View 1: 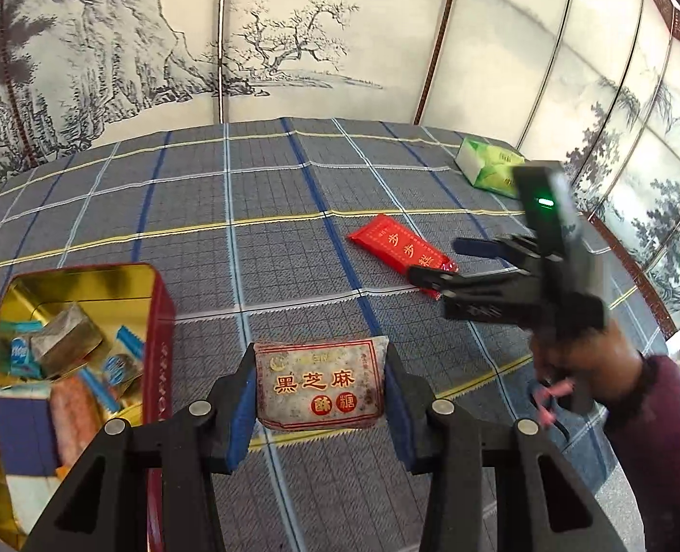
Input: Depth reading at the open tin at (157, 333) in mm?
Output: about 169 mm
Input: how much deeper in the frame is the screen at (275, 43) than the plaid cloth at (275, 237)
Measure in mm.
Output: about 168 mm
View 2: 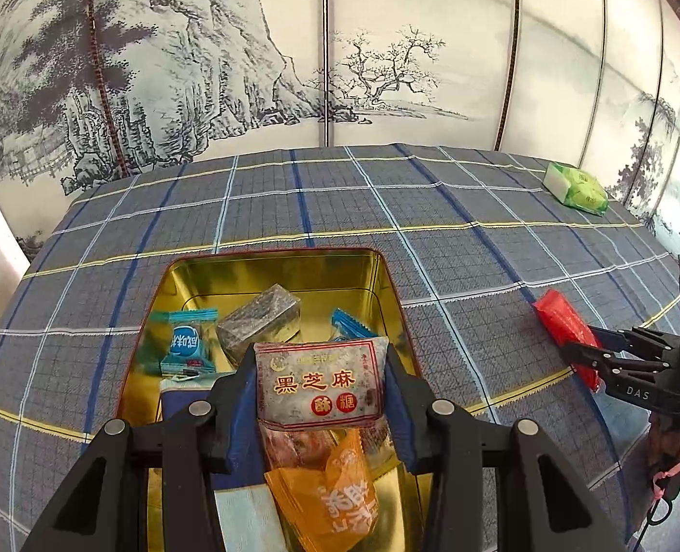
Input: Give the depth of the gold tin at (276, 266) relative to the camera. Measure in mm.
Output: about 238 mm
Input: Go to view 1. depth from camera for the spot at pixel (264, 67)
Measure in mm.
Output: about 500 mm
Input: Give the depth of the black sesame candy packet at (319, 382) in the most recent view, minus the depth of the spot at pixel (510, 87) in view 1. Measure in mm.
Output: -569 mm
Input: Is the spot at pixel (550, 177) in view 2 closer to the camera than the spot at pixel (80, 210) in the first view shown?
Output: no
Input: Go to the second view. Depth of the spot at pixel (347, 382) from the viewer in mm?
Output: about 98 mm
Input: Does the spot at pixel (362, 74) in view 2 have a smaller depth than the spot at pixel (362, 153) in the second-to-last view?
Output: no
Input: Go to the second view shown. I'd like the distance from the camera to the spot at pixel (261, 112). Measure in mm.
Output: about 565 mm
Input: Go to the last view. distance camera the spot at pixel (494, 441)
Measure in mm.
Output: about 65 mm
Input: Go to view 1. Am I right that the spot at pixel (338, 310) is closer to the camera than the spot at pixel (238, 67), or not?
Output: yes
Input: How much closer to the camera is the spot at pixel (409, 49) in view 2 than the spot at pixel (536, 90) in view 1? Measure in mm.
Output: 169 mm
